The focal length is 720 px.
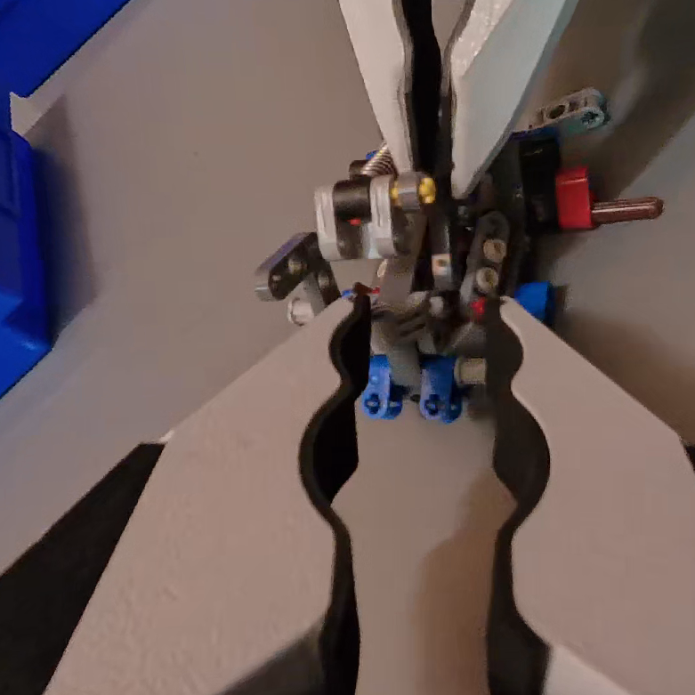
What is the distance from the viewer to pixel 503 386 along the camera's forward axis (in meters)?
0.115

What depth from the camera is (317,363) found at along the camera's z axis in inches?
4.46

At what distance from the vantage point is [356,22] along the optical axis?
0.469ft

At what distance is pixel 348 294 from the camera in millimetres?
144

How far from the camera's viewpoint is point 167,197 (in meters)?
0.326

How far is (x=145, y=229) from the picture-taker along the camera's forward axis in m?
0.327

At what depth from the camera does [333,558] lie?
0.259ft
